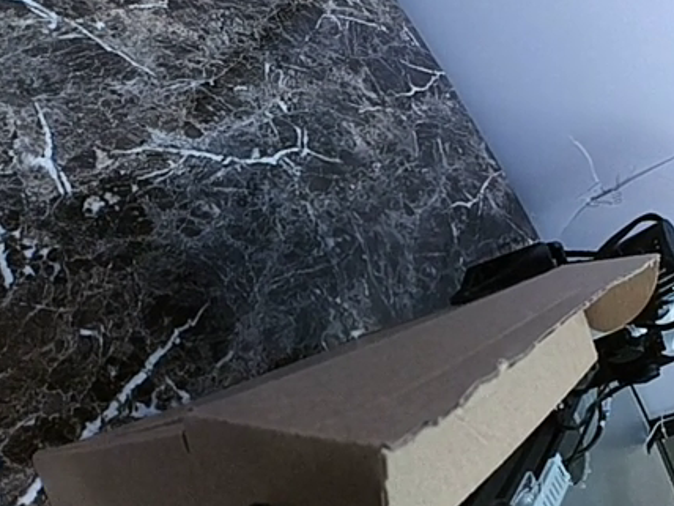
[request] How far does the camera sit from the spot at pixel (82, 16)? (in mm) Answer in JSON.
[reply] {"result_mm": 363}
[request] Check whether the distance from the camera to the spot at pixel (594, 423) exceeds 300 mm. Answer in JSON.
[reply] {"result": true}
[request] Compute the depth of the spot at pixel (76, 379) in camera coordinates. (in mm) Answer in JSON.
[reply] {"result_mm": 270}
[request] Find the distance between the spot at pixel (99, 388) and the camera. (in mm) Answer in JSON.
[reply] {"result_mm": 277}
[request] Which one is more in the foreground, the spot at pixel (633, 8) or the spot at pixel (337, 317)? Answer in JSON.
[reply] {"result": "spot at pixel (337, 317)"}
